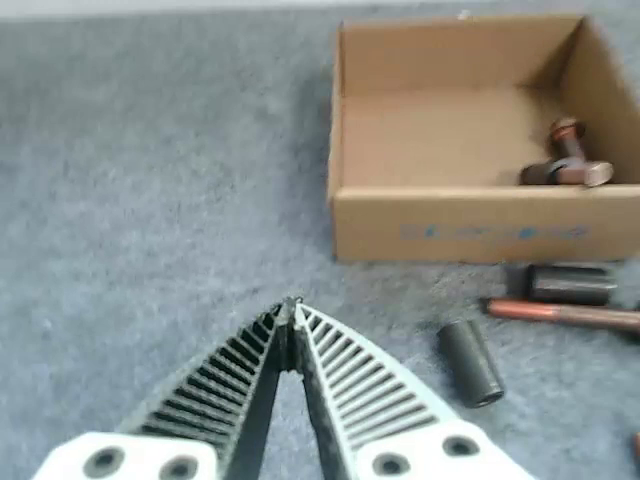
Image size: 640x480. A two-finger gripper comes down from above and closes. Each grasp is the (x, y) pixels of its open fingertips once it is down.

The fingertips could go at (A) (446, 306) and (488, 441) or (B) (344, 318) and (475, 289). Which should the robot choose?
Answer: A

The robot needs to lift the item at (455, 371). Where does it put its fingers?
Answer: [[424, 376], [512, 357]]

